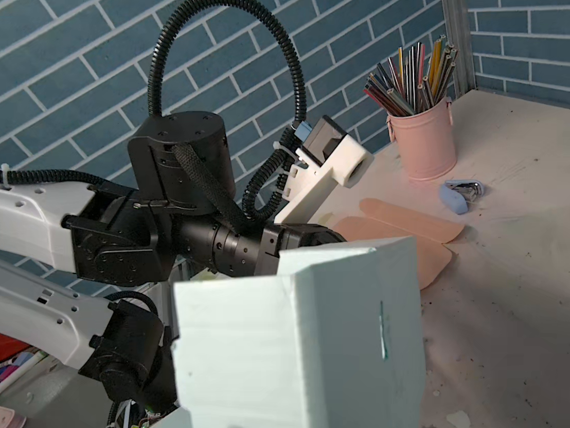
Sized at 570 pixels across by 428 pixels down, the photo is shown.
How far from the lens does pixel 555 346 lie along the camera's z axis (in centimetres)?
30.9

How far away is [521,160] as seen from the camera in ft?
1.704

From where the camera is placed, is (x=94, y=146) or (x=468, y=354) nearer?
(x=468, y=354)

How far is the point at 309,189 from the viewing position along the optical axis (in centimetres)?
27.1

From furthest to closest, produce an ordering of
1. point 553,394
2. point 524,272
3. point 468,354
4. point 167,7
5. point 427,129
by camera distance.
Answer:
point 167,7 > point 427,129 > point 524,272 > point 468,354 > point 553,394

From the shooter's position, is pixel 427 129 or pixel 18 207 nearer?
pixel 18 207

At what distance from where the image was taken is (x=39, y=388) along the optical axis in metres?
0.660

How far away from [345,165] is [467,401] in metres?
0.248

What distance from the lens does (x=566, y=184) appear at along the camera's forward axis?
1.466 feet

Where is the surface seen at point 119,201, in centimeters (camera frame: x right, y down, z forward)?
(-14.3, -0.8, 32.4)

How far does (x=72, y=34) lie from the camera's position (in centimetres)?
57.3

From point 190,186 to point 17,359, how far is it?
0.741m

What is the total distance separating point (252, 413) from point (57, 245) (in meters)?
0.280

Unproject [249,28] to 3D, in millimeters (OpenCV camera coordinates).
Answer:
(-56, -293, 637)

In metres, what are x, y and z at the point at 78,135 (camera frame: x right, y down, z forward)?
(-0.334, -0.115, 0.623)

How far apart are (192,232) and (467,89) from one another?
74.4 centimetres

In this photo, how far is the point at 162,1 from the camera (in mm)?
589

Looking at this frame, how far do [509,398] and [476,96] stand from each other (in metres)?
0.610

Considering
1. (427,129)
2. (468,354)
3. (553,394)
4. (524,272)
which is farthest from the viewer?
(427,129)

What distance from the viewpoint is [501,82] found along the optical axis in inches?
28.21

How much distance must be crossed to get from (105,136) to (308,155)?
1.598 feet

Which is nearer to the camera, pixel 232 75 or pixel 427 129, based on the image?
pixel 427 129

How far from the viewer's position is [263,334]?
80 millimetres
